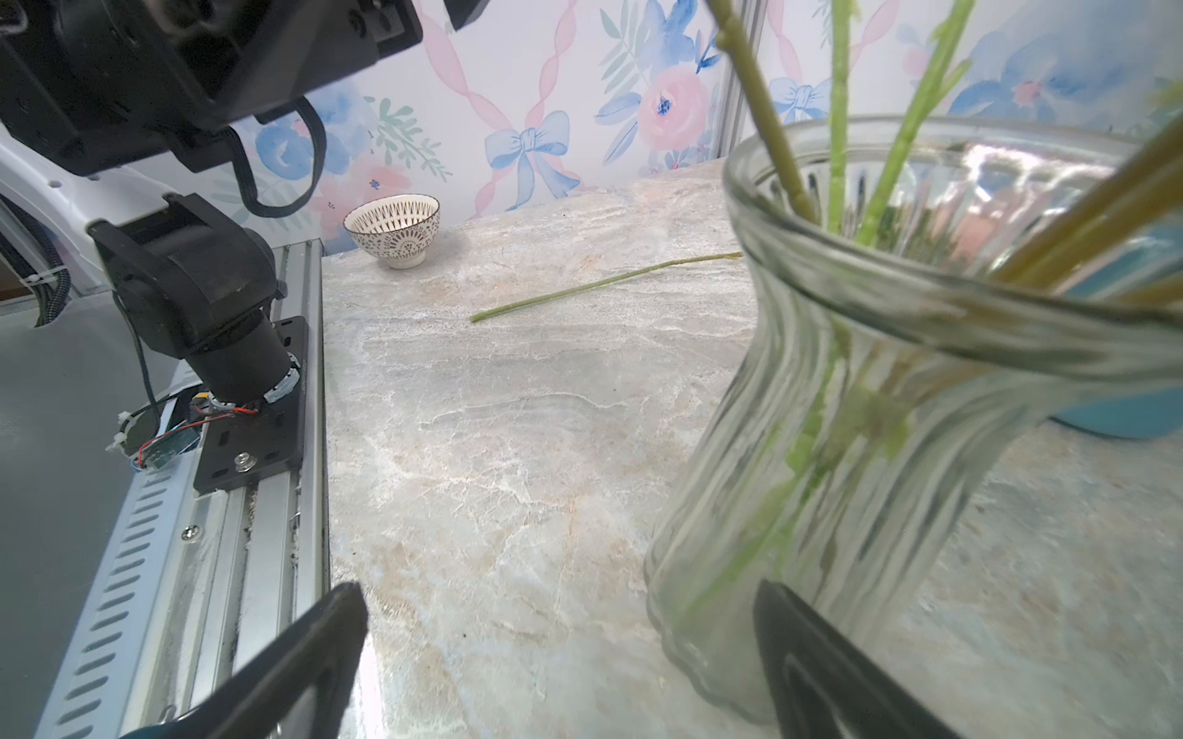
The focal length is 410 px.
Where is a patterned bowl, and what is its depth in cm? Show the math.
Location: (396, 214)
Endpoints: (349, 231), (437, 231)
Span in pixels = 437 − 349 = 88 px
Physical span ≈ 11.1 cm
Depth = focal length × physical span / span in pixels = 410 × 11.1 / 88 = 51.7 cm
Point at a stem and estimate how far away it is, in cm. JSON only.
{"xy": [569, 290], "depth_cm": 46.7}
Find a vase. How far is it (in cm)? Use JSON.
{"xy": [906, 363], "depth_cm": 7.5}
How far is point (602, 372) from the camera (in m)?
0.37
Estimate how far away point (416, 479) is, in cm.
30.1
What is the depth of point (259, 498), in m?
0.30
